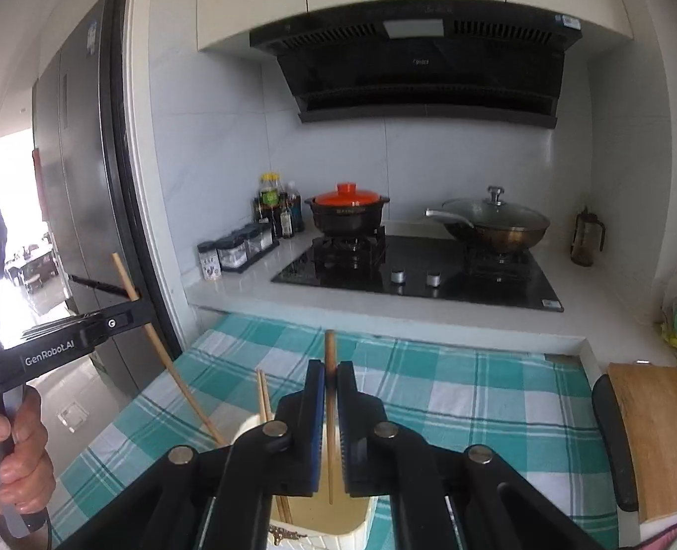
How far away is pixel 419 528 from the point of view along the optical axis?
43mm

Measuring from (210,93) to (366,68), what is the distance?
49.4 cm

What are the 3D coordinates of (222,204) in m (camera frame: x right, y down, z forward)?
(-0.380, -0.236, 0.937)

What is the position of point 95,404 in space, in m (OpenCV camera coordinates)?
(-1.496, 0.784, 1.304)

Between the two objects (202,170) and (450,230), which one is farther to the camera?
(202,170)

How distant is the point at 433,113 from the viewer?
840 millimetres

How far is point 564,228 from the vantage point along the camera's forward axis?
0.882 metres

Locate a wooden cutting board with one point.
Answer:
(662, 436)

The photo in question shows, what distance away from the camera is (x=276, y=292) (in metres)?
0.748

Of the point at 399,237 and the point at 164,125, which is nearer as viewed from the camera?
the point at 164,125

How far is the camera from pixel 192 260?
83.1cm

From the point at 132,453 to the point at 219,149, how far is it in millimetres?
883

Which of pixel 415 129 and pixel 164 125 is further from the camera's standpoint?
pixel 415 129

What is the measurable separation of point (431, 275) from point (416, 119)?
0.594 metres

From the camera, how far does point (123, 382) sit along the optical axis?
50.51 inches

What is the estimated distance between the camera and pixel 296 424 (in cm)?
8.1

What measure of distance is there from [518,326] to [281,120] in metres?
1.079

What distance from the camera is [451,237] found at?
3.430ft
